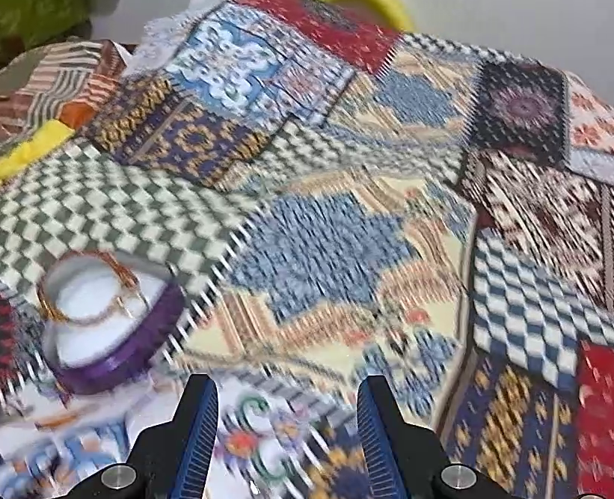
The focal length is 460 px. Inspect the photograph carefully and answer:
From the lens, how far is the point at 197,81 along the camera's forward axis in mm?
522

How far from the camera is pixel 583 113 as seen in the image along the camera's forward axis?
560 millimetres

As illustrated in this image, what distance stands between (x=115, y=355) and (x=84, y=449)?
6.2cm

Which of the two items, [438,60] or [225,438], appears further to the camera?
[438,60]

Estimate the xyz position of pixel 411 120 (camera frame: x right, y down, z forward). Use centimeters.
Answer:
(14.1, -17.3, 59.2)

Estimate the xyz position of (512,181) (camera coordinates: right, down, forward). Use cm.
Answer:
(24.4, -8.2, 50.7)

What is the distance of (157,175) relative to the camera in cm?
42.3

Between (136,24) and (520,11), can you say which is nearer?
(520,11)

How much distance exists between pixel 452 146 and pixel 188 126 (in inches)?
12.33

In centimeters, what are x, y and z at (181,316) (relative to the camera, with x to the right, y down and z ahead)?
(-8.4, 4.5, 30.1)

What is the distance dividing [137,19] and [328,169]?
4.850 ft

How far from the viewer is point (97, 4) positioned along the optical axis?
58.48 inches

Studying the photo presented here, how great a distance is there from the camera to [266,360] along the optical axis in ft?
0.82

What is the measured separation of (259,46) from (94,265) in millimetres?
394

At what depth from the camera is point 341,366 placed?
24.5 centimetres

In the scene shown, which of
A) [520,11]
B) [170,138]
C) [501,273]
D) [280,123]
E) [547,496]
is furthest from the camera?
[520,11]

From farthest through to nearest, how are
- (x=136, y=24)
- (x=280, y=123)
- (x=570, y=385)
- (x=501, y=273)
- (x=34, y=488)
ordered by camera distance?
(x=136, y=24)
(x=280, y=123)
(x=501, y=273)
(x=570, y=385)
(x=34, y=488)

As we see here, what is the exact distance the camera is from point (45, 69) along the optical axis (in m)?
0.92

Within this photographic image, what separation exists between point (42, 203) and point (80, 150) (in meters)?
0.10

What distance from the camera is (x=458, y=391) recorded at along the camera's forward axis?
0.815 ft

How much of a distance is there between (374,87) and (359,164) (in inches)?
9.57

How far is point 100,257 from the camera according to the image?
0.976ft

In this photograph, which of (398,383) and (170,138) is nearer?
(398,383)
